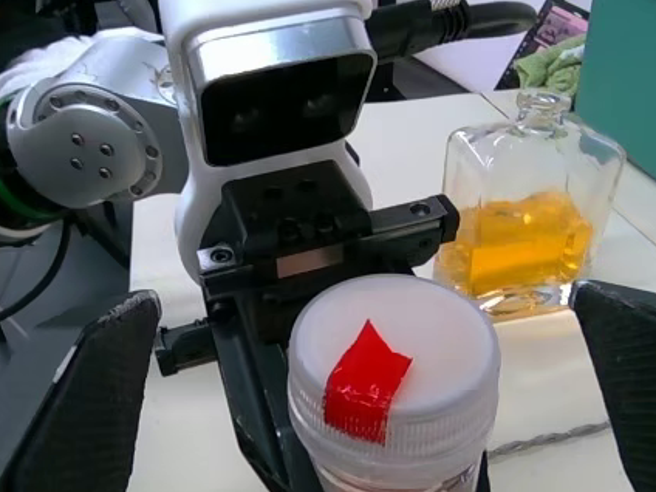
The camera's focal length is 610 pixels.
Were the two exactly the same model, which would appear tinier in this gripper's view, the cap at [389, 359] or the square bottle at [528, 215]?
the square bottle
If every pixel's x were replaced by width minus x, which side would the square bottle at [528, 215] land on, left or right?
left
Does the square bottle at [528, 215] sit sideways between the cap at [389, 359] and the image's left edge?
no
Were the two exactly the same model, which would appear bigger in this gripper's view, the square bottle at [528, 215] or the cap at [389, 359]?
the cap
